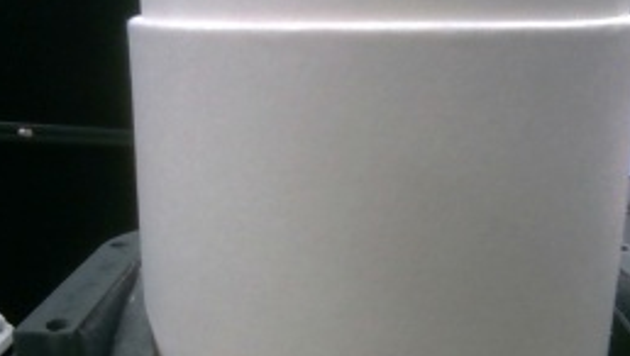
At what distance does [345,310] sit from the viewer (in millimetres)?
54

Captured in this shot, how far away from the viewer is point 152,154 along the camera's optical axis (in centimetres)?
6.3

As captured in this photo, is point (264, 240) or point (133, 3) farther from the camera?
point (133, 3)

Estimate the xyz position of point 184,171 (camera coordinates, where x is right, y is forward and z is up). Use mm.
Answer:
(-14, 58, 1)

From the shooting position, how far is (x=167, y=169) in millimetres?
61

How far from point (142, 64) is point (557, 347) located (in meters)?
0.058

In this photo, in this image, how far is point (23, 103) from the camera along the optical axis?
3.545 ft

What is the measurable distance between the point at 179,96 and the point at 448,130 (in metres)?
0.028

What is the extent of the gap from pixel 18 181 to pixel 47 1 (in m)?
0.373

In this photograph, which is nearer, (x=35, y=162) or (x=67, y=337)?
(x=67, y=337)

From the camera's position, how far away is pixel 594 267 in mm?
60

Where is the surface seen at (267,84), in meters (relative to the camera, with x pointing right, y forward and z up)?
(-0.005, 0.051, 0.009)

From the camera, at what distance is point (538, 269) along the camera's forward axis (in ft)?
0.181

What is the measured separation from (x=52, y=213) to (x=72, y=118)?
21.1 cm

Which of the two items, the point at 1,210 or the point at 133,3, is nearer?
the point at 1,210

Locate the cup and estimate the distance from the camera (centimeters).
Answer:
[384,259], 5.2 centimeters

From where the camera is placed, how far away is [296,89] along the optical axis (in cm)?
5.1

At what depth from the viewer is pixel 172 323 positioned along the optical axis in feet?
0.210
